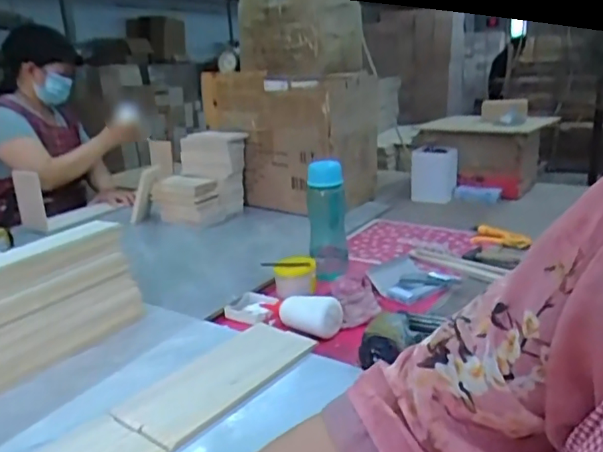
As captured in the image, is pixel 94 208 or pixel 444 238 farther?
pixel 94 208

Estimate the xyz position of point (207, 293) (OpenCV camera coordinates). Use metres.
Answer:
(-0.176, 0.126, 0.993)

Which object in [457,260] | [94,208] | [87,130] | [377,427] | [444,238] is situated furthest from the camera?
[87,130]

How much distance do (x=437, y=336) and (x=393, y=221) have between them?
111.9cm

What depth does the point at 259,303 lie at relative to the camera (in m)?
0.936

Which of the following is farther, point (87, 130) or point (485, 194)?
point (87, 130)

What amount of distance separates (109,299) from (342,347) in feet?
1.239

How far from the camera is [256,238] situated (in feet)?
4.311

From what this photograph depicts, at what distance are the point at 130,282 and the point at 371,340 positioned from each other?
42.5 cm

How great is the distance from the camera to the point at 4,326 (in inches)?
27.94

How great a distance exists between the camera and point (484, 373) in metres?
0.278

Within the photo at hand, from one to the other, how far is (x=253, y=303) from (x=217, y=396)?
29.5 centimetres

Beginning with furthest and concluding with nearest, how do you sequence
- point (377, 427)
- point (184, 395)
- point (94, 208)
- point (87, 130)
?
point (87, 130) → point (94, 208) → point (184, 395) → point (377, 427)

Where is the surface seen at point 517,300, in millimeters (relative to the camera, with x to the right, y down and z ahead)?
(112, 39, 276)

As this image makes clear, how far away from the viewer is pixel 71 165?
164.8 centimetres

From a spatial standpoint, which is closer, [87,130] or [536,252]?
[536,252]

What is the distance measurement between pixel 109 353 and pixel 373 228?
30.14 inches

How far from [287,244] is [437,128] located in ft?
2.242

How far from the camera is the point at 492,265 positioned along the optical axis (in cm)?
106.0

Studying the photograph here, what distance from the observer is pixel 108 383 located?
72.8 cm

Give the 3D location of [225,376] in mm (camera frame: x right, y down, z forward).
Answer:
(-101, 200, 705)

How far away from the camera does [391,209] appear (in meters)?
1.503

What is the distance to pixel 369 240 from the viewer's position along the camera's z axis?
127.7 cm
